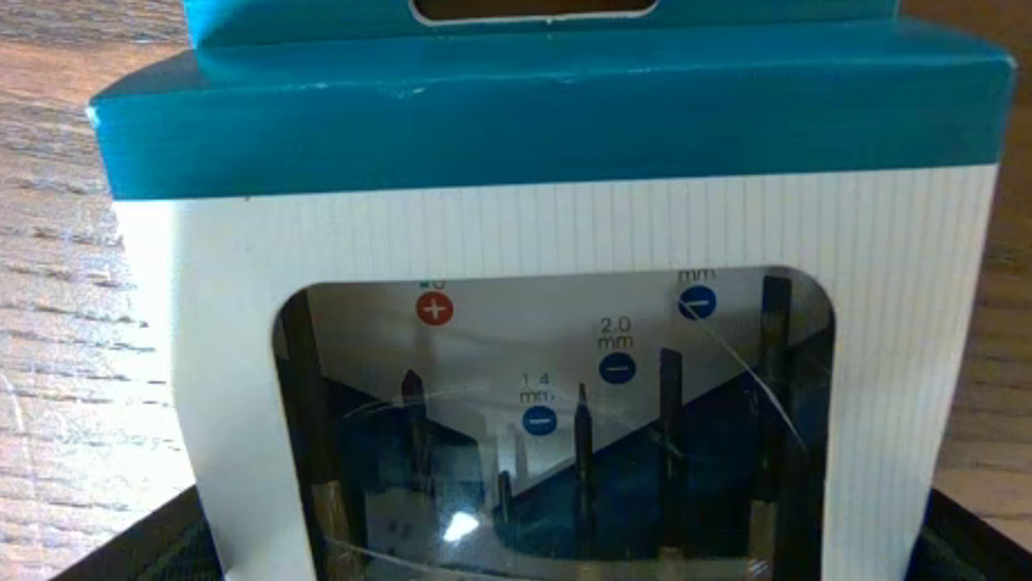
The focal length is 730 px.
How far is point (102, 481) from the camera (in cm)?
10.0
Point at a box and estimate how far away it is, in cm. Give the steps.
Position in the image: (553, 256)
Endpoints: (129, 252), (979, 252)
Size in the image = 979 - 129 = 850 px
Real size ≈ 7.4 cm
Distance from the camera = focal length * real size / size in the image = 730 * 7.4 / 850 = 6.4 cm
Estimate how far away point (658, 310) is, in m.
0.074
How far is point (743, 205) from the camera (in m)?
0.061
